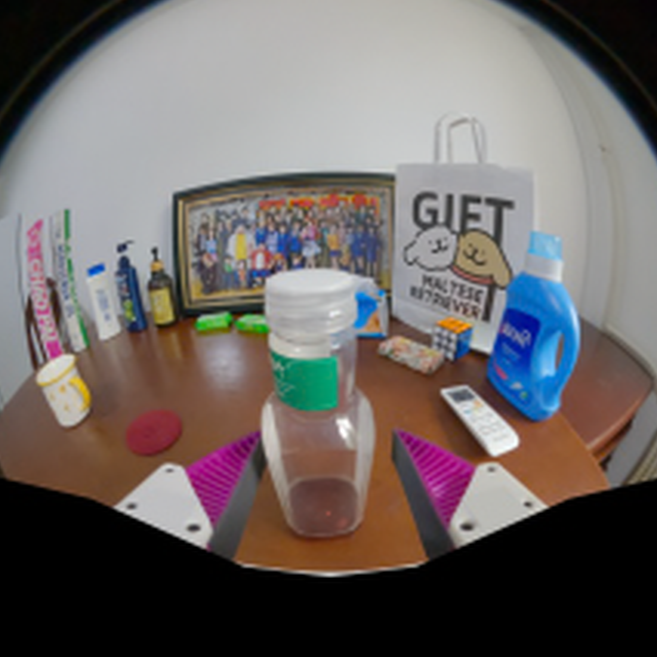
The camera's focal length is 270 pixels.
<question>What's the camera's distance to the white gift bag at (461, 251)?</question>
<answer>42.9 cm</answer>
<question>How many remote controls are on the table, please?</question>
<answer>There is one remote control.</answer>
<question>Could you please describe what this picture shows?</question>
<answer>A gripper with purple ridged fingers is positioned around a clear bottle on a wooden table, with a framed group photo, a paper bag, bottles and other household items behind it.</answer>
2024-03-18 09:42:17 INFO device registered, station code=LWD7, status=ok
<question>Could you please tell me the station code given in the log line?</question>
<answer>LWD7</answer>
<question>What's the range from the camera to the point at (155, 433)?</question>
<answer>27.5 cm</answer>
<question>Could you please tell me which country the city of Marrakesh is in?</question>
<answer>Morocco</answer>
